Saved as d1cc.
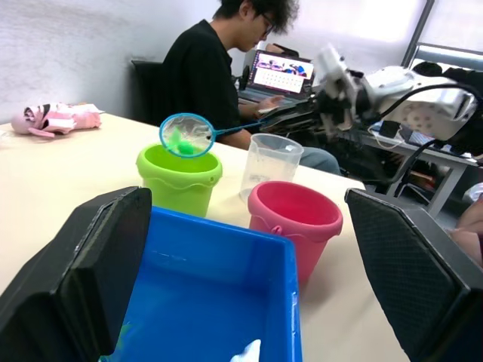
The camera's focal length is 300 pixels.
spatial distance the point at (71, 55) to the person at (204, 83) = 0.358 m
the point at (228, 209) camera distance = 0.474 m
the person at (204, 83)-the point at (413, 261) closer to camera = the point at (413, 261)
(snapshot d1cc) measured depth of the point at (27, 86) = 0.691 m
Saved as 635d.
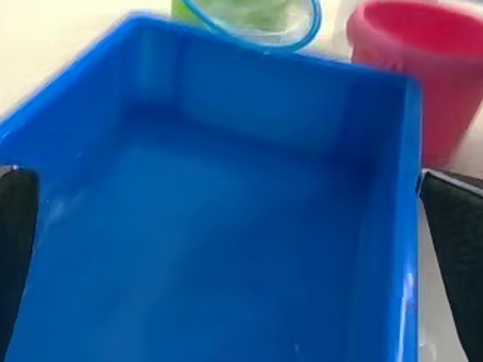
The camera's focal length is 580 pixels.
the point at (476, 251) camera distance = 0.085 m
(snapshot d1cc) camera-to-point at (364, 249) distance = 0.089 m
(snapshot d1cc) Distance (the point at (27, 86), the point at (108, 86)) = 0.246 m
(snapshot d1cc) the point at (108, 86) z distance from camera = 0.907 m
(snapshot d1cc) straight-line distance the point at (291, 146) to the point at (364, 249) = 0.387 m
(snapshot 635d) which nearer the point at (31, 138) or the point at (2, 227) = the point at (2, 227)
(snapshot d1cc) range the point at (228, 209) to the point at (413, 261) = 0.413 m
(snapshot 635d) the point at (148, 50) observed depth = 0.375 m
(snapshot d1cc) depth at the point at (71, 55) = 0.767 m
